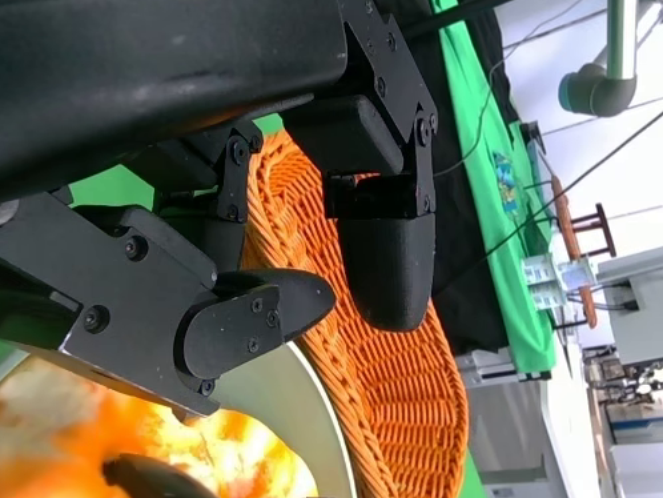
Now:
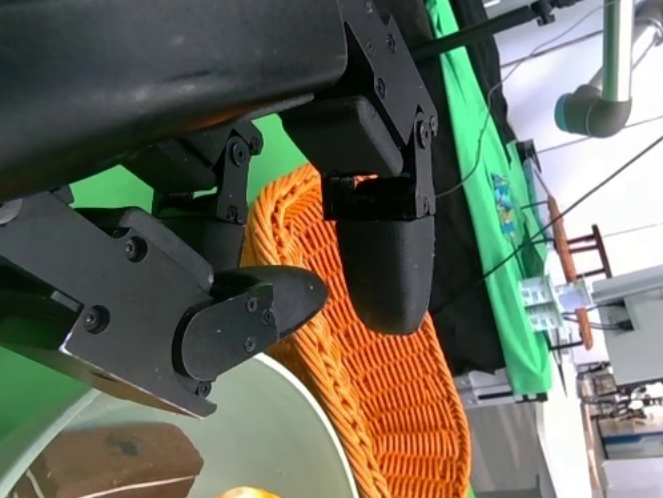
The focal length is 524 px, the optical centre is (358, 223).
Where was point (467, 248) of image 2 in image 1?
[469, 226]
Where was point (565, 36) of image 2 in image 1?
[567, 14]
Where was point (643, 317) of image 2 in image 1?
[649, 297]
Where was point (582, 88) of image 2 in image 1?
[586, 67]
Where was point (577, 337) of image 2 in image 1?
[581, 316]
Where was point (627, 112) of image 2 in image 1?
[632, 91]
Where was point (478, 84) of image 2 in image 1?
[479, 62]
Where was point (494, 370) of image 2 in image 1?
[497, 349]
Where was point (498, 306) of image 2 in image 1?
[500, 284]
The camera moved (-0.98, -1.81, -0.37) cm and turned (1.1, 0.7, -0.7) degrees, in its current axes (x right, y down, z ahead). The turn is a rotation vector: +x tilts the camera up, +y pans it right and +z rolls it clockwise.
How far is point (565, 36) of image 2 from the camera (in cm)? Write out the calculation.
Match in image 1: (567, 14)
Lens distortion: small
With the camera's turn undone = (567, 14) rotated by (-1.1, -0.7, 0.7) degrees = (561, 29)
Shift in y = 29 − 36 = -7 px, too small to triangulate
Depth ≈ 168.3 cm
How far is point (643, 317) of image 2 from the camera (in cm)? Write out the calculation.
Match in image 1: (649, 297)
Lens distortion: small
With the camera's turn undone = (649, 297) rotated by (-1.1, -0.7, 0.7) degrees = (641, 310)
Shift in y = 310 − 317 = -7 px, too small to triangulate
Depth ≈ 134.0 cm
